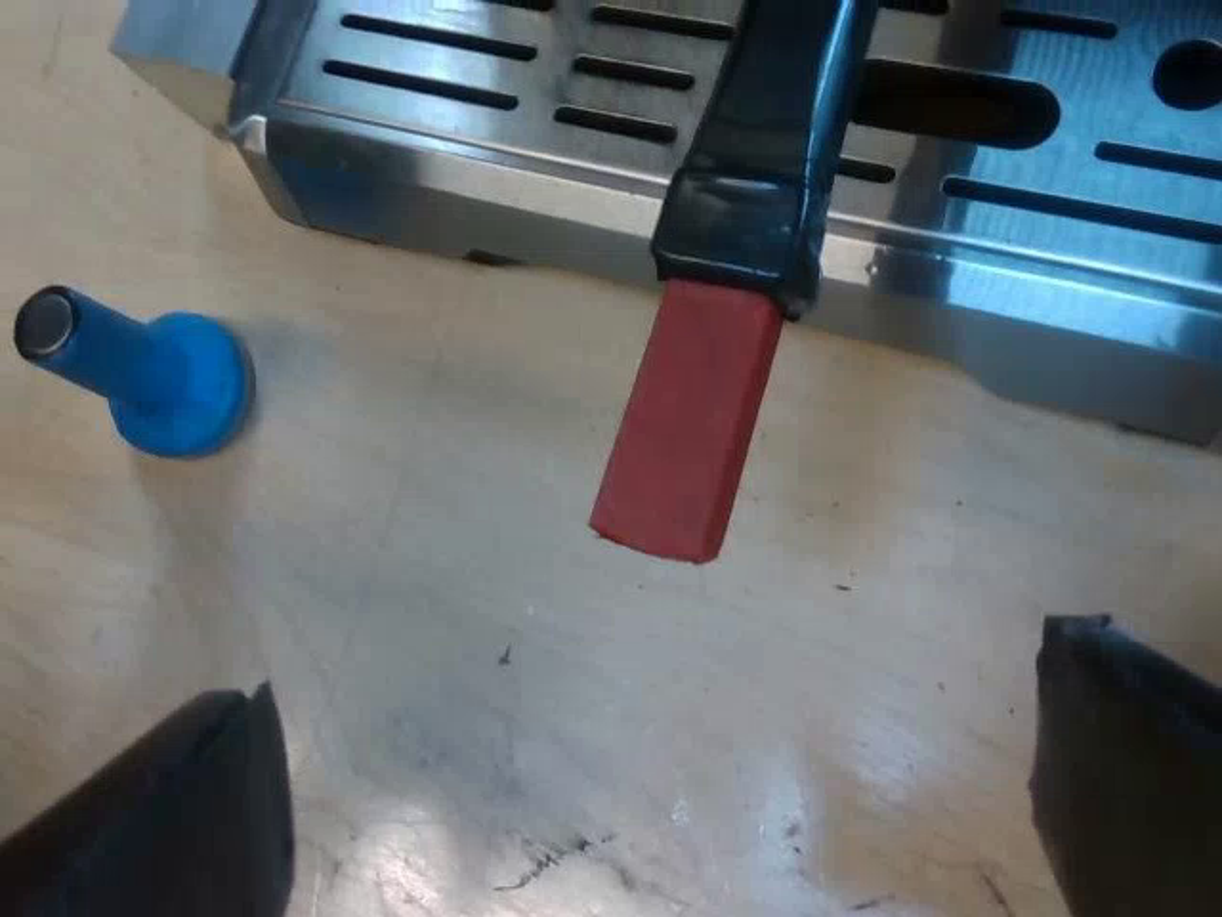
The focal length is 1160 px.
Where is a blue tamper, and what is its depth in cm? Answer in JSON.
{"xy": [163, 373], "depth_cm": 38.0}
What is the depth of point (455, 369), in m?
0.386
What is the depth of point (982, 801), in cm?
31.3
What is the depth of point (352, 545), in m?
0.382
